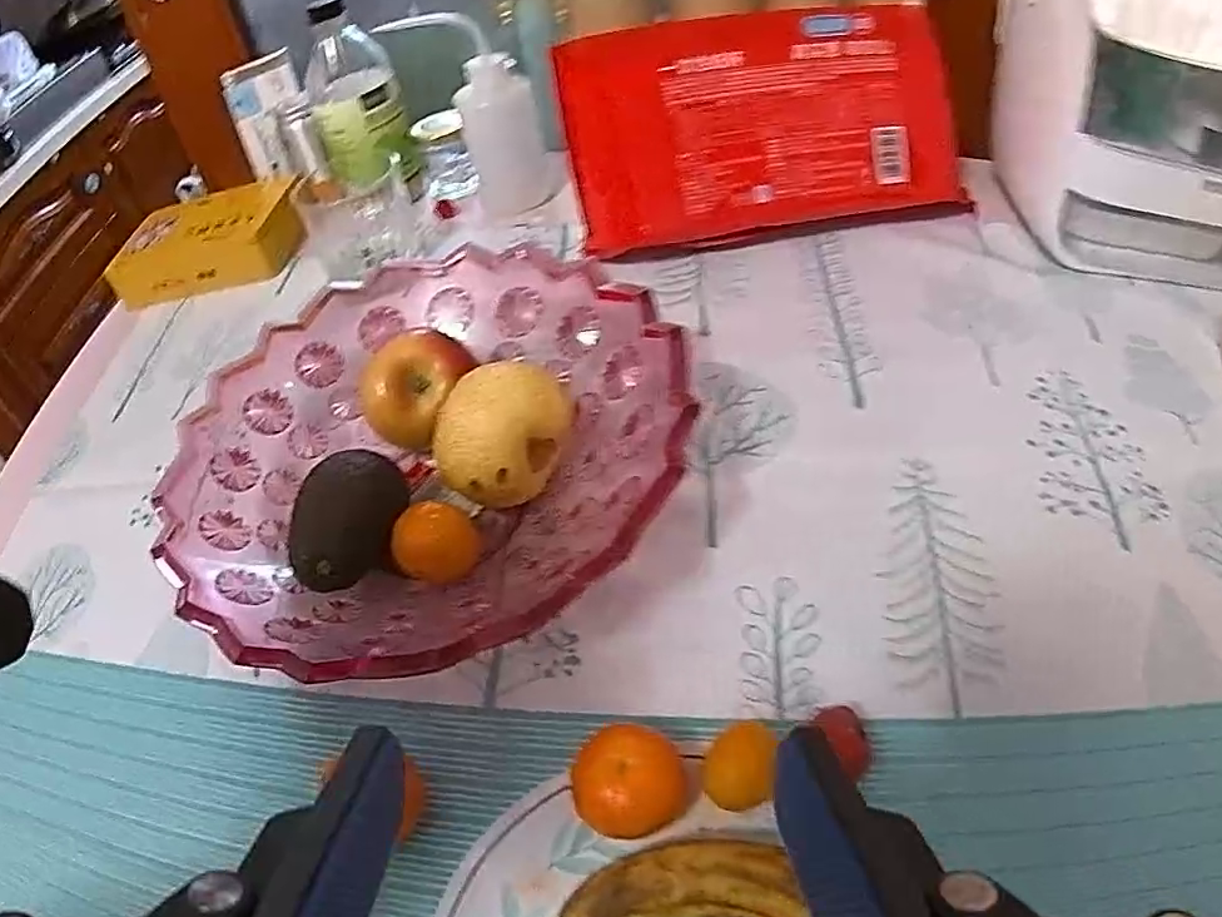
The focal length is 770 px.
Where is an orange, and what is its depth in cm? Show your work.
Location: (631, 788)
Endpoints: (574, 794), (683, 765)
Span in pixels = √((683 - 574)² + (794 - 765)²) = 113 px
Physical span ≈ 4.3 cm
Depth = focal length · physical span / span in pixels = 770 · 4.3 / 113 = 29.3 cm
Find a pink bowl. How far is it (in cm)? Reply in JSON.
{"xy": [283, 405], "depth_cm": 41.7}
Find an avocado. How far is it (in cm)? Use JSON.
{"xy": [352, 500], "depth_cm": 34.7}
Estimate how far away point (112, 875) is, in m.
0.307
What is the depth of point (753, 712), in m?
0.319
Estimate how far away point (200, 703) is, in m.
0.358
